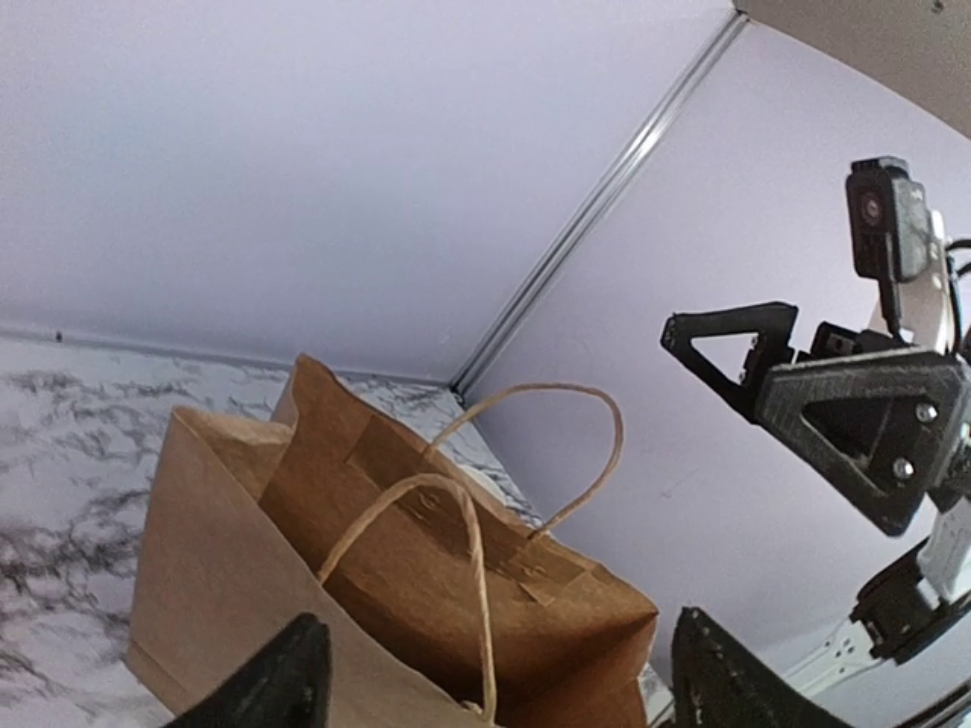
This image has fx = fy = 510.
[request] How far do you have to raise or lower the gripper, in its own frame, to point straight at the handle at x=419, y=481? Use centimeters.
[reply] Move the gripper 8.7 centimeters down.
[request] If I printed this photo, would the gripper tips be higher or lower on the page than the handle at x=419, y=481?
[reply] The gripper tips are lower in the photo.
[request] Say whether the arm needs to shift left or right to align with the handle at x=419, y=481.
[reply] Left, no doubt.
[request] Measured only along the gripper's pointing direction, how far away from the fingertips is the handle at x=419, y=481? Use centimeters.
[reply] 17.0 centimeters in the pointing direction.
